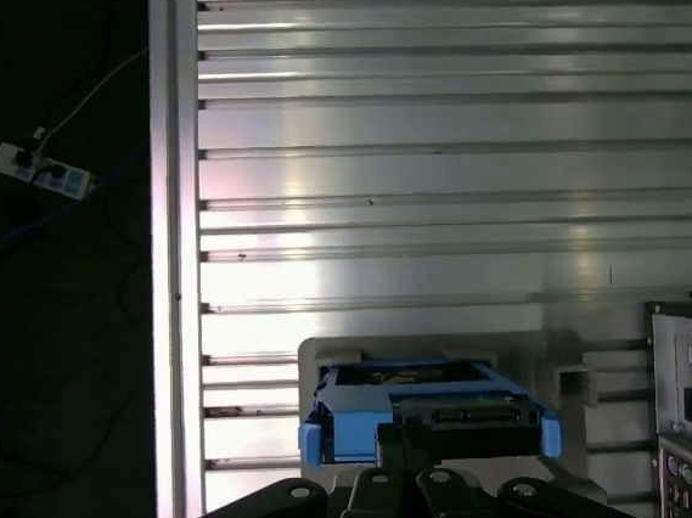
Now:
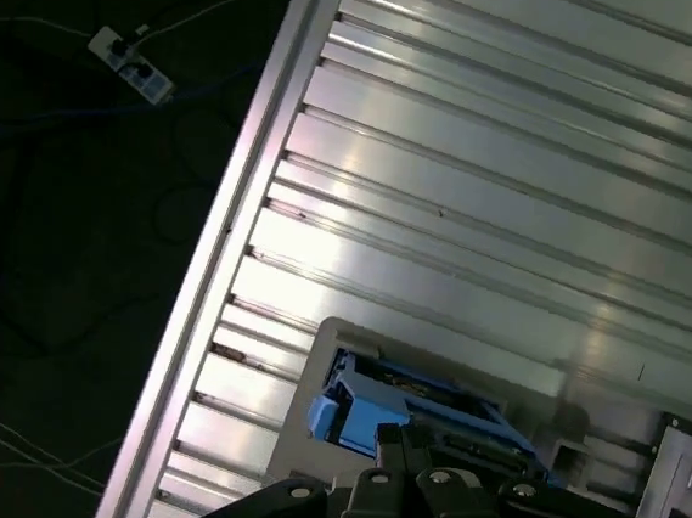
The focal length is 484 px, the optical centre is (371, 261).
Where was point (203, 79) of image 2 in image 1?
[118, 157]
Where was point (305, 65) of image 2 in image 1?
[188, 113]
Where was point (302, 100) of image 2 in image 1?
[198, 147]
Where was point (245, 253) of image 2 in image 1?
[202, 312]
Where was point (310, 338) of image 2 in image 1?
[295, 367]
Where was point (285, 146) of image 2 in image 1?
[199, 197]
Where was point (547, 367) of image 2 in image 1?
[526, 305]
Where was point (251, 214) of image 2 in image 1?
[192, 274]
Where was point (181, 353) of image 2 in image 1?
[180, 429]
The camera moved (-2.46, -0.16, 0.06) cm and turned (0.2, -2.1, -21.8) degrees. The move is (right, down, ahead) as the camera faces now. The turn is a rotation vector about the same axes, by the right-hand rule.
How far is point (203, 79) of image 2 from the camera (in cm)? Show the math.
Match in image 1: (118, 157)
Lens distortion: small
With the camera's turn undone = (118, 157) rotated by (-0.2, 2.1, 21.8) degrees = (195, 79)
Disparity in x = 195 - 203 = -8 px, too small to triangulate
Depth by eye: about 120.7 cm
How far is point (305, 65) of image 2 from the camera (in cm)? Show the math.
Match in image 1: (188, 113)
Lens distortion: small
With the camera's turn undone = (188, 113) rotated by (-0.2, 2.1, 21.8) degrees = (274, 63)
Disparity in x = 274 - 305 = -31 px
Pixels from centre = 274 - 371 = -97 px
Depth = (focal length * move right - pixels from centre * move ahead) / disparity = (484 * (-2.46) - (-97) * 0.06) / (-31) = (-1190.64 - (-5.82)) / (-31) = -1184.82 / (-31) = 38.2 cm
